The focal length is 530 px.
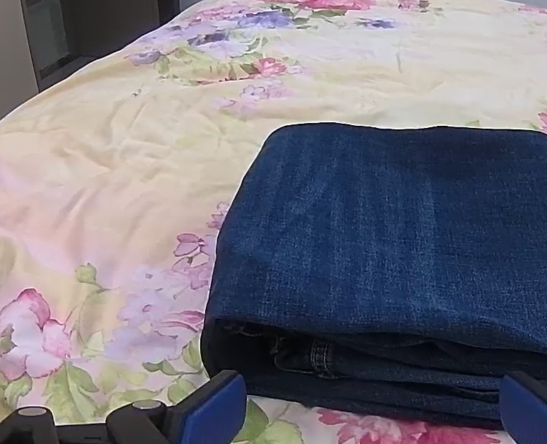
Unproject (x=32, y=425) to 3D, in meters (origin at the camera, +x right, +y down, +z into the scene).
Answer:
(-0.048, 0.037, 0.089)

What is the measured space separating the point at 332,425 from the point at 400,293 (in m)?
0.079

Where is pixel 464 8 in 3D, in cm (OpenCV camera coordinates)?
(37.7, -45.1, 98.2)

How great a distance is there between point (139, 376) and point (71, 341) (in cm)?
5.1

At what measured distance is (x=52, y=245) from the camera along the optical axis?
381 mm

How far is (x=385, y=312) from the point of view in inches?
9.95

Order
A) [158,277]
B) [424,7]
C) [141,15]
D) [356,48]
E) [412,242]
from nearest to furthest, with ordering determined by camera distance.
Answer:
[412,242]
[158,277]
[356,48]
[424,7]
[141,15]

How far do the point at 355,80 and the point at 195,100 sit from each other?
0.207 metres

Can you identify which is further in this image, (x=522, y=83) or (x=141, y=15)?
(x=141, y=15)

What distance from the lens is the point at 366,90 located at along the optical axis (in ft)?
2.108

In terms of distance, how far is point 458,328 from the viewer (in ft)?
0.797

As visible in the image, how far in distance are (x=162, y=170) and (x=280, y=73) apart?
10.13 inches

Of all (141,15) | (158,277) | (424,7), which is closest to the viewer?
(158,277)

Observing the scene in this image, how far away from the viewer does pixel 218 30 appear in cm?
82.7

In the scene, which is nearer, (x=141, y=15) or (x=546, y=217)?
(x=546, y=217)

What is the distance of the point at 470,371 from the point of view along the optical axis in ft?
0.828

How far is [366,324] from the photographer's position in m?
0.248

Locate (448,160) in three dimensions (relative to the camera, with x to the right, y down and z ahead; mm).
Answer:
(122, -44, 357)

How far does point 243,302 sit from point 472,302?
12.0 centimetres

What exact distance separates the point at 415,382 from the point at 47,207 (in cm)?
33.4

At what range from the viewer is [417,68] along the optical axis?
2.294ft

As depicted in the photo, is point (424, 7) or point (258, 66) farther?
point (424, 7)

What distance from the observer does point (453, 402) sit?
0.829ft
